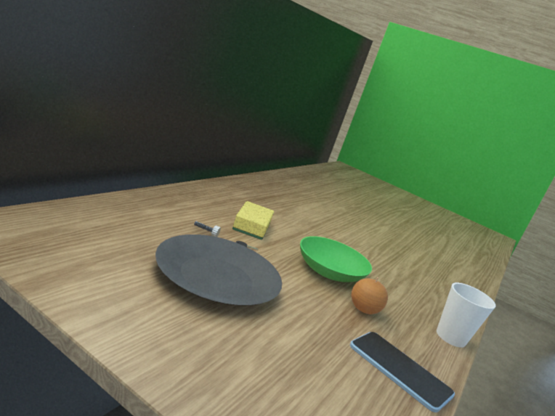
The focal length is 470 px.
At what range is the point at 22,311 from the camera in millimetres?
621

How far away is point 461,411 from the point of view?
82.78 inches

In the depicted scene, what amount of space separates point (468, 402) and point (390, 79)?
1494 mm

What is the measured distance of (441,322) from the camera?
0.88m

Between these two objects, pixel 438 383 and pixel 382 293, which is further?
pixel 382 293

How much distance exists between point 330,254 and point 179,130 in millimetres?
489

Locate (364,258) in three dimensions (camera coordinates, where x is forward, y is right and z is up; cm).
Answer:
(101.4, 18.5, -10.9)

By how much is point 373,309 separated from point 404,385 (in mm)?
171

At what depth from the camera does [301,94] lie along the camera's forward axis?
64.15 inches

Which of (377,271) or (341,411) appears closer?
(341,411)

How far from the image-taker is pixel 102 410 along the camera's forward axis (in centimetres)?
146.9

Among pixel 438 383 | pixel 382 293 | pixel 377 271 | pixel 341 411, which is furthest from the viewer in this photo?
pixel 377 271

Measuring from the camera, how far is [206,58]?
3.773ft

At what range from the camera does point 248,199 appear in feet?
4.06

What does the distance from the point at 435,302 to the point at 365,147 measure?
3.560 ft

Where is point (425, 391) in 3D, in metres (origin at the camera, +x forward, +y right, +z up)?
(0.695, 0.216, -0.268)

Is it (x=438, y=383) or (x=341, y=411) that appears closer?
(x=341, y=411)

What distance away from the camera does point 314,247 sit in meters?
1.03

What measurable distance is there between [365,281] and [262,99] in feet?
2.53

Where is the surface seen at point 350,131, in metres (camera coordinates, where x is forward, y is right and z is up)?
(2.024, 0.312, 0.326)

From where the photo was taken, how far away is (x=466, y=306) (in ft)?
2.74

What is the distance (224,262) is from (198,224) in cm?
12.9

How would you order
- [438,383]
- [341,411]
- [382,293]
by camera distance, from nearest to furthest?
1. [341,411]
2. [438,383]
3. [382,293]
